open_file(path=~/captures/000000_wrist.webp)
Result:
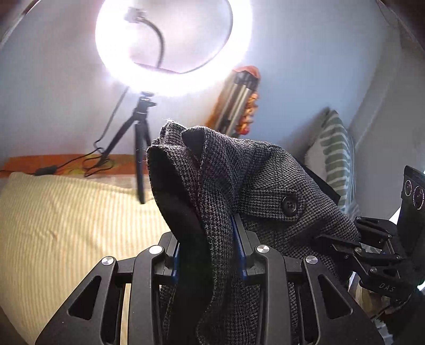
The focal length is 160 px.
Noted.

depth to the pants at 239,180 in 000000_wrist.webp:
13.1 centimeters.
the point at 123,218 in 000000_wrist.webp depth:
26.0 centimeters.
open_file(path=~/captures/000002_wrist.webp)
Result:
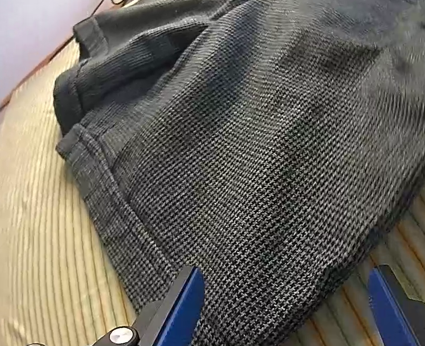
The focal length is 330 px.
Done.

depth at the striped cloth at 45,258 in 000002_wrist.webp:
22.2 centimeters.
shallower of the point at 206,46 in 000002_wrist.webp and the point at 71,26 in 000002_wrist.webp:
The point at 206,46 in 000002_wrist.webp.
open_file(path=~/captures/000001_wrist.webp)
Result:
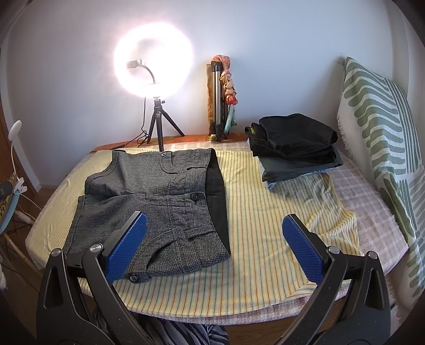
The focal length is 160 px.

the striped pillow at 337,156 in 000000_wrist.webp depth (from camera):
56.9 centimeters.
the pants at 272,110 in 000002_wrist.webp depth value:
17.4 centimeters.
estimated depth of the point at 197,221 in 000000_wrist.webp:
9.4 centimeters.
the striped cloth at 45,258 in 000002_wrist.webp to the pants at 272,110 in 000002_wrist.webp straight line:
19.7 centimeters.
